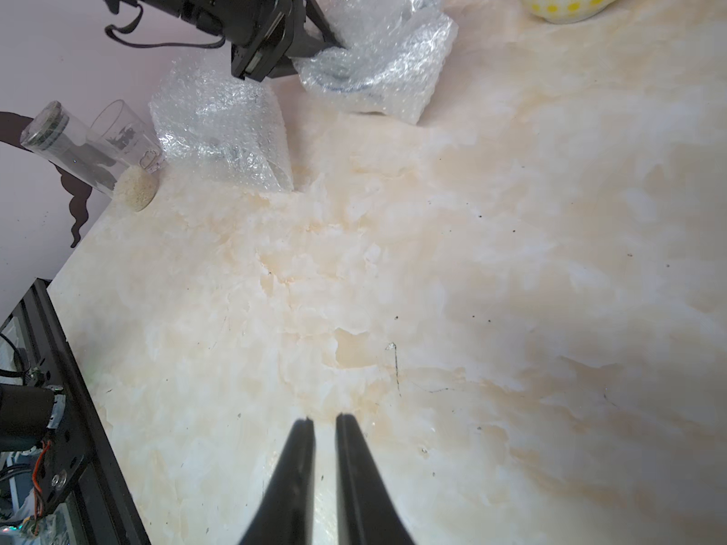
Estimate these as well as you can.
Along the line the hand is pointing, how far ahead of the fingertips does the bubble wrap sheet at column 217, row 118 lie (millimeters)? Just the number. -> 315
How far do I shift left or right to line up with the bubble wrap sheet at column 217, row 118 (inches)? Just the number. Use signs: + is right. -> -5
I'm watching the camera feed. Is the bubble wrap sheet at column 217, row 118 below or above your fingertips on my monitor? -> above
